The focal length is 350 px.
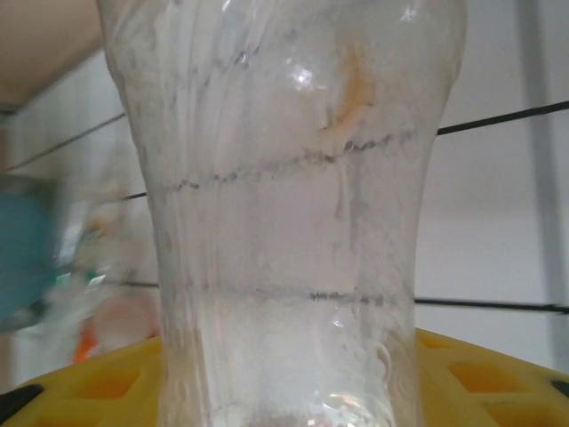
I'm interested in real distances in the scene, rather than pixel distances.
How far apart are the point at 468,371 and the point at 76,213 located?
45.2 centimetres

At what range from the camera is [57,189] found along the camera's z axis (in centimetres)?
48.7

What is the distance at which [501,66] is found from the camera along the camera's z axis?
0.612 feet

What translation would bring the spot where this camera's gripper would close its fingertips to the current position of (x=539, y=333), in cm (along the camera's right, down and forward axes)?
(12.7, 2.4, 8.3)

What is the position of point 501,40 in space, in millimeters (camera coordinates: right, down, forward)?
(117, -95, 187)

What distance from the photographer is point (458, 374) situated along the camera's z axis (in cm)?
6.8

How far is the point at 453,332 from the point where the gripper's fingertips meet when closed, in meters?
0.147

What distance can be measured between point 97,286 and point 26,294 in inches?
5.04

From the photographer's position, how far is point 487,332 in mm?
190

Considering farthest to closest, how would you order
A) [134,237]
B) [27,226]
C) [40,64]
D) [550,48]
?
1. [40,64]
2. [27,226]
3. [134,237]
4. [550,48]

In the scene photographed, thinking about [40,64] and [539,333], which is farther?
[40,64]

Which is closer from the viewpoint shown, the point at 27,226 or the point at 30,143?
the point at 27,226

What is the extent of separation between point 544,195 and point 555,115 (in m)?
0.040

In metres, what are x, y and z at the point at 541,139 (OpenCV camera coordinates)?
(0.131, -0.040, 0.176)

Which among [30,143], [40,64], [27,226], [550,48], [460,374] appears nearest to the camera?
[460,374]

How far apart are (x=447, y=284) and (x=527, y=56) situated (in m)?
0.128

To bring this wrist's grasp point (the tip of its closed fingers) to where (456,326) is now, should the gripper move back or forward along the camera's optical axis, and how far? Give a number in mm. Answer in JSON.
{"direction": "forward", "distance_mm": 107}

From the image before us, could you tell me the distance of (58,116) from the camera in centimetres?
53.3

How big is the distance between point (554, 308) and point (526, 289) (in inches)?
0.54

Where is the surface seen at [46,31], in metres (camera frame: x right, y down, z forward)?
(-0.324, -0.253, 0.474)

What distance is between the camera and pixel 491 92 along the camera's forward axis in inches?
7.47

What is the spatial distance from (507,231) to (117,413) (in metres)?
0.196

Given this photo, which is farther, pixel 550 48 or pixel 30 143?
pixel 30 143

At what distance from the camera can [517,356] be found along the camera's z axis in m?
0.182

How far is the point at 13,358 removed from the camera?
65.0cm

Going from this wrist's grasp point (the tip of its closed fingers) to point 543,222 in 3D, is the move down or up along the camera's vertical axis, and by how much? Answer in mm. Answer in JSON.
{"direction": "up", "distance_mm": 32}

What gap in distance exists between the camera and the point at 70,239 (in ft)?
1.401
